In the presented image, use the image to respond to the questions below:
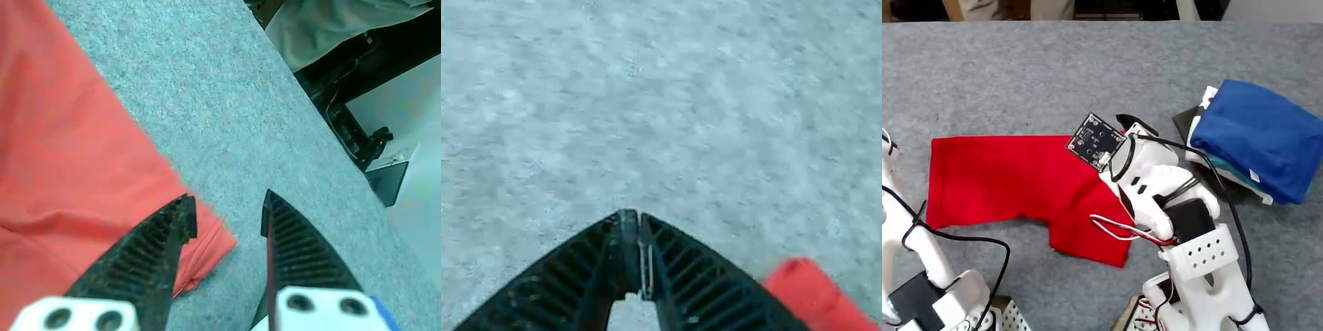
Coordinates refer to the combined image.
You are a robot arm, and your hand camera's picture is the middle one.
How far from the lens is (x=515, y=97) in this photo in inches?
8.70

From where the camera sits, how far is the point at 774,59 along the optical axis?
0.801 feet

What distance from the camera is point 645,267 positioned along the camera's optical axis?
11.6cm

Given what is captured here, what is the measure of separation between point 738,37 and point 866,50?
6.0 cm

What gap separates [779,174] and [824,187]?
0.066 feet

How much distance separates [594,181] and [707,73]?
6.8 centimetres

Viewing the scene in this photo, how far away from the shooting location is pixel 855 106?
0.804 ft

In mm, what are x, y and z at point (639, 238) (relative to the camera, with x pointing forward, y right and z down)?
(120, -5, 15)

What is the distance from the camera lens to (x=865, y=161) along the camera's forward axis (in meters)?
0.239

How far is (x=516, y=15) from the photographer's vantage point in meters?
0.231

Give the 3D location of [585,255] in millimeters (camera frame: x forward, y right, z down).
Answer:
(115, -16, 18)

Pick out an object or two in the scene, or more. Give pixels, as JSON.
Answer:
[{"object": "red shirt", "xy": [828, 321]}]

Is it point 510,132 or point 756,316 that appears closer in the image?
point 756,316

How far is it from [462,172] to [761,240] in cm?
11.8

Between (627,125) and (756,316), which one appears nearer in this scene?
(756,316)

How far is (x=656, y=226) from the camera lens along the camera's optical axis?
0.121 metres

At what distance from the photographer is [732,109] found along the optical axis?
23.5 centimetres

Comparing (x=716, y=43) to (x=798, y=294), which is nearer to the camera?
(x=798, y=294)
